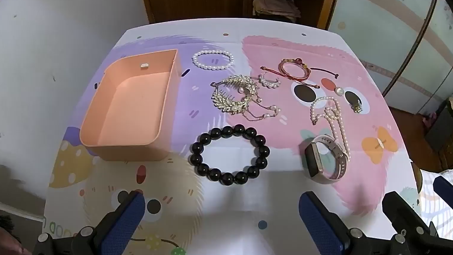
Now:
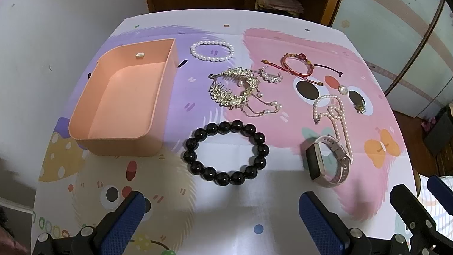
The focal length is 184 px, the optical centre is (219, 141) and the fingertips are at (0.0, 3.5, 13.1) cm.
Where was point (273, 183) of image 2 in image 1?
[274, 183]
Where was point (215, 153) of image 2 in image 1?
[219, 155]
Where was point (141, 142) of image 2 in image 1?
[150, 147]
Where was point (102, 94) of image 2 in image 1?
[110, 104]
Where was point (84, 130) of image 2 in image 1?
[94, 138]
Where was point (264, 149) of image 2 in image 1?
[264, 150]
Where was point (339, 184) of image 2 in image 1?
[337, 180]
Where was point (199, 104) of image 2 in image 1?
[203, 111]
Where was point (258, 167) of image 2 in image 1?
[260, 167]
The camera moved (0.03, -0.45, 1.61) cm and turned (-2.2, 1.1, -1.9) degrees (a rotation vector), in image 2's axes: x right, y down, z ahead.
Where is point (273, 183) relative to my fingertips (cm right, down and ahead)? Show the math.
Match in image 1: (274, 183)
Lens distortion: small
With the camera's turn undone = (274, 183) rotated by (2.2, -1.1, 1.9) degrees = (268, 177)
Parallax in y = 177 − 183 = -6 px, too small to triangulate
Depth ≈ 19.8 cm
Right of the camera ≈ 6.1 cm
Down from the camera ≈ 4.8 cm
From the fingertips = (right, down, depth) − fingertips = (6.1, 4.8, 19.8) − (0.0, 3.5, 13.1) = (6.1, 1.3, 6.7) cm
Between the fingers? no
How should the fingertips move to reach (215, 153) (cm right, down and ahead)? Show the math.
Match in image 1: (219, 155)
Lens distortion: small
With the camera's turn undone = (219, 155) rotated by (2.2, -1.1, 1.9) degrees = (215, 148)
Parallax in y = 148 − 153 = -5 px, too small to triangulate
Depth ≈ 21.5 cm
Right of the camera = (x − centre x) × depth ÷ focal length = (215 − 219) × 21.5 ÷ 184 = -0.5 cm
Down from the camera = (y − centre y) × depth ÷ focal length = (153 − 141) × 21.5 ÷ 184 = 1.4 cm
From the fingertips = (right, down, depth) − fingertips = (-0.5, 1.4, 21.5) − (0.0, 3.5, 13.1) = (-0.5, -2.1, 8.4) cm
Between the fingers? no
